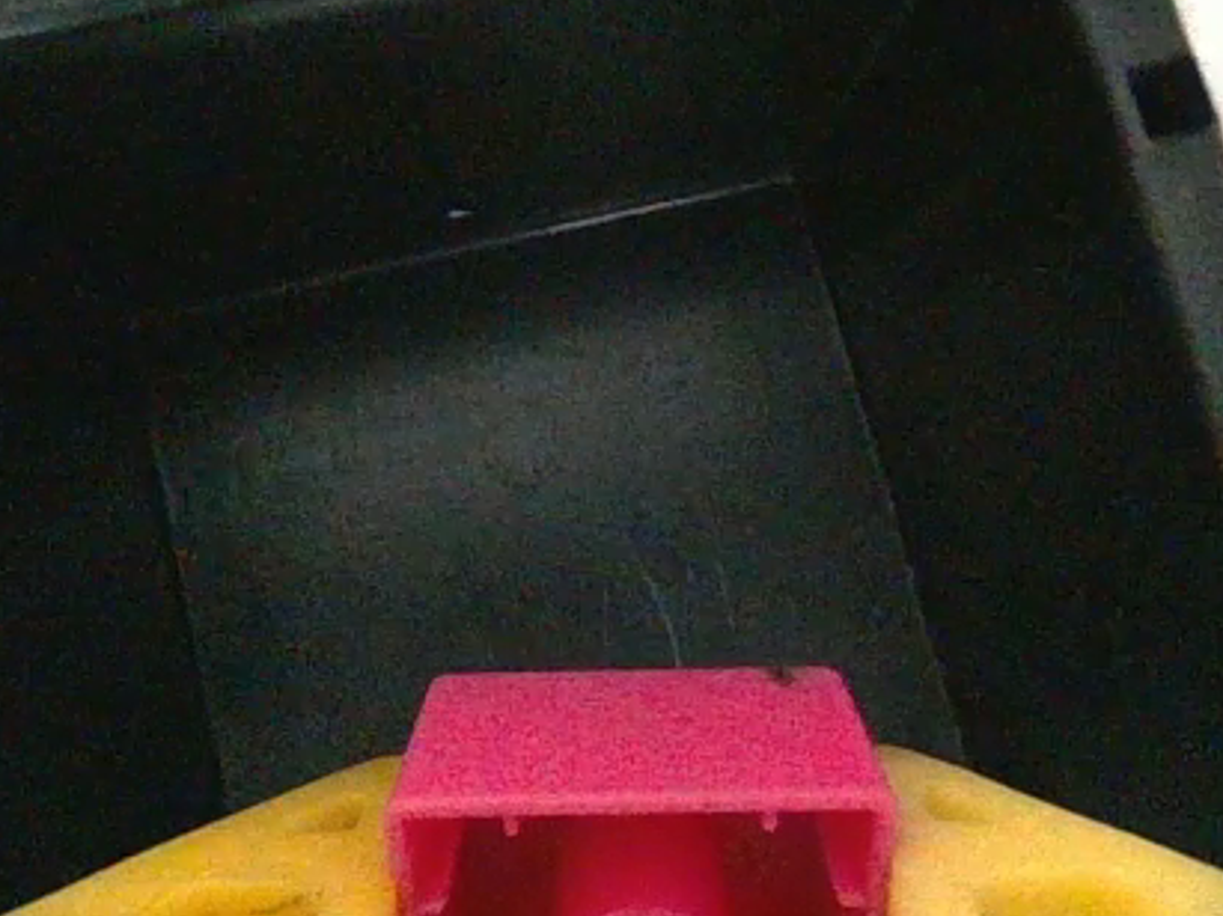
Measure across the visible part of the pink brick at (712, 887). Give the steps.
True span ≈ 2.9 cm
Opposite edges: (397, 887), (885, 887)
Apparent span = 885 − 397 = 488 px
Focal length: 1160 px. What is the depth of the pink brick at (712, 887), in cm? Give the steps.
Distance = focal length × true span ÷ apparent span = 1160 × 2.9 ÷ 488 = 6.9 cm
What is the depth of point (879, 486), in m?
0.17
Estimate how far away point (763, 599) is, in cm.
16.2
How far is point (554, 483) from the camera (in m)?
0.16
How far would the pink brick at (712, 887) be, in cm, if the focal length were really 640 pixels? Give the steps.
Distance = focal length × true span ÷ apparent span = 640 × 2.9 ÷ 488 = 3.8 cm
